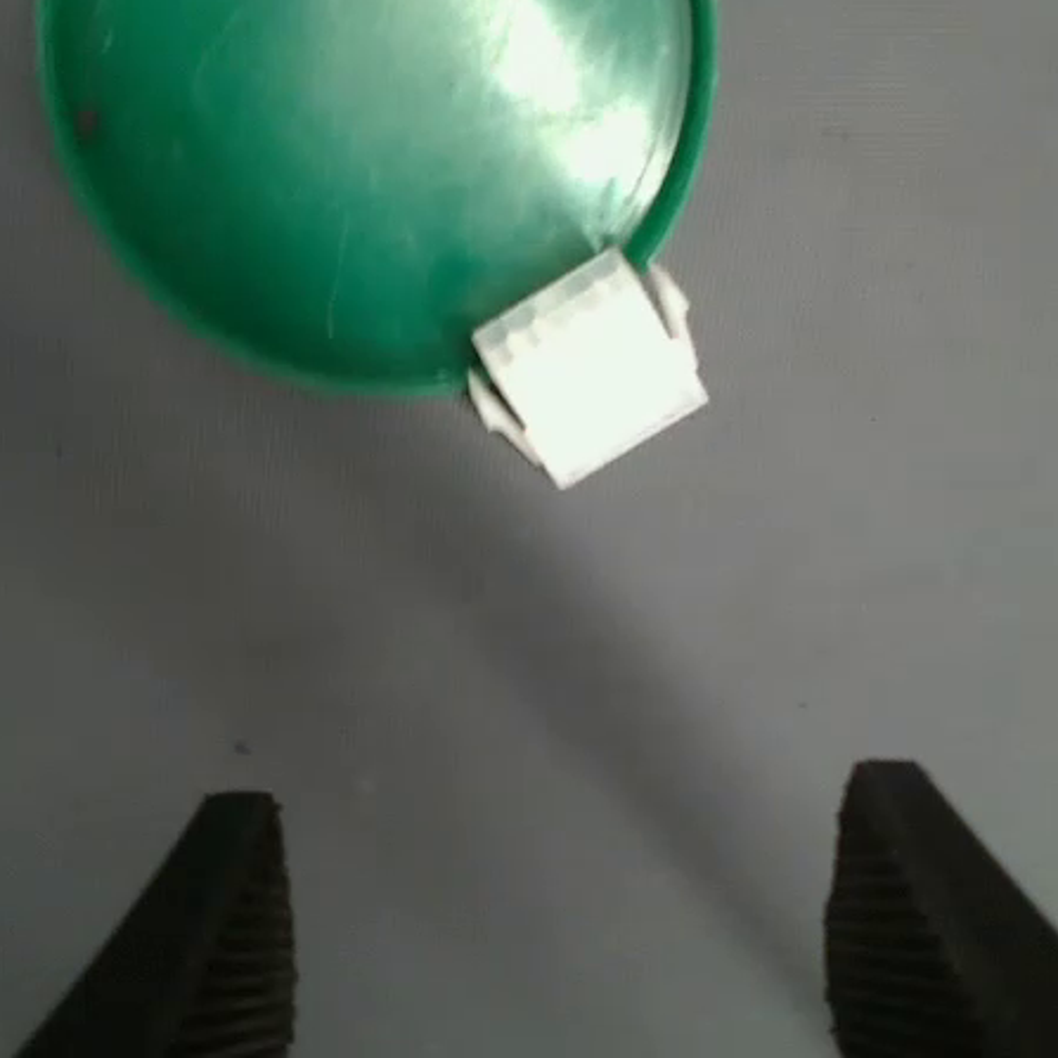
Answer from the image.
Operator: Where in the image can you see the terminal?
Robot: (x=590, y=368)
